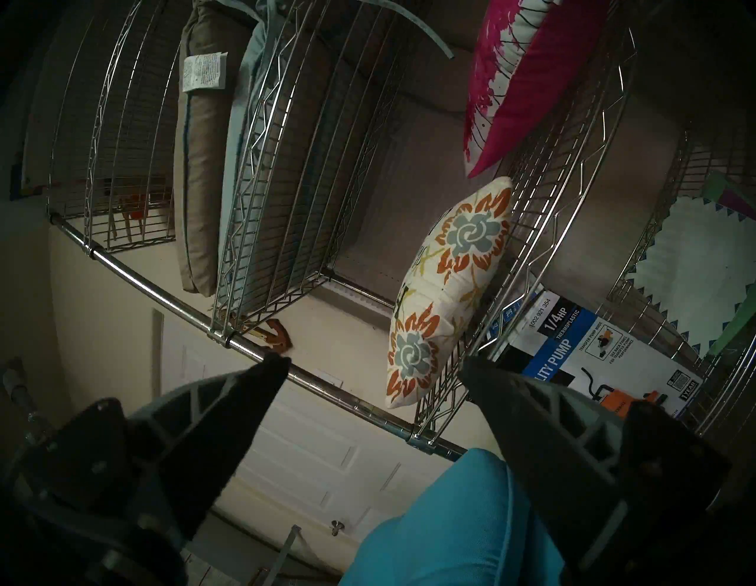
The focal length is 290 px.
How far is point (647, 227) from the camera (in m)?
0.643
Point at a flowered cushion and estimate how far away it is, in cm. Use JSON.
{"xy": [452, 269], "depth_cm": 35.8}
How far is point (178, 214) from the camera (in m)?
0.462
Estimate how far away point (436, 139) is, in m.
0.806
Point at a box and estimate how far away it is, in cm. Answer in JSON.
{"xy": [563, 344], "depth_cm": 35.7}
